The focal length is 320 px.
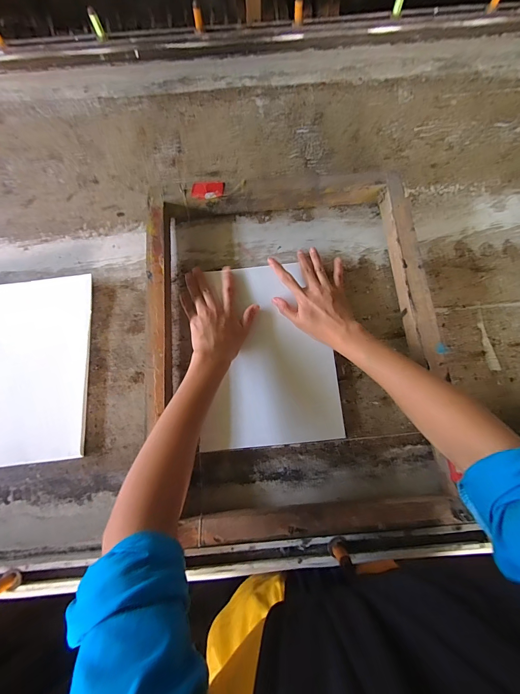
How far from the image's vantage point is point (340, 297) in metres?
0.468

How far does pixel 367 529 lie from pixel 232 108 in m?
0.722

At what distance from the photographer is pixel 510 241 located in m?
0.527

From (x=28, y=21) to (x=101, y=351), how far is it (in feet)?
5.171

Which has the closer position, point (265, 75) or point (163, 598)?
point (163, 598)

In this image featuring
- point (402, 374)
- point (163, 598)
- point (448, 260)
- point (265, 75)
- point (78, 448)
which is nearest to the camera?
point (163, 598)

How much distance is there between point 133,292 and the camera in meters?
0.509

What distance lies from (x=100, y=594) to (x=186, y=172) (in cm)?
59.3

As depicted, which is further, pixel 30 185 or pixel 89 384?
pixel 30 185

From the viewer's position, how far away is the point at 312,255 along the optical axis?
20.11 inches

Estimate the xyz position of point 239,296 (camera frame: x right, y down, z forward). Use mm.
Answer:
(-30, -76, 485)

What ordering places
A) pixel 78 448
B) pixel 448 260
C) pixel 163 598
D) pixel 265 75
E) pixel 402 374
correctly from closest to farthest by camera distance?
pixel 163 598 < pixel 402 374 < pixel 78 448 < pixel 448 260 < pixel 265 75

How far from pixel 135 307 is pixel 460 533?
0.536m

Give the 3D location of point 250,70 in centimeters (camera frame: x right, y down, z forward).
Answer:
(-1.8, -54.0, 62.6)

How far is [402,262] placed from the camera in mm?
470

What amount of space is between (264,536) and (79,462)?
0.267m

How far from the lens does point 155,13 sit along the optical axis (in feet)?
3.895

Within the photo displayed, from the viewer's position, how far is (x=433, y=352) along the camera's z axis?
1.404 feet

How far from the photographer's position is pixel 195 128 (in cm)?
59.2

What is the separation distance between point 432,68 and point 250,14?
24.57 inches

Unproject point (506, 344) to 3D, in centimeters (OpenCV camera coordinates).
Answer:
(37.3, -0.4, 48.5)

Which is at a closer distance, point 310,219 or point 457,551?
point 457,551

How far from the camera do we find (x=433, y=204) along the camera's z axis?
1.795 ft
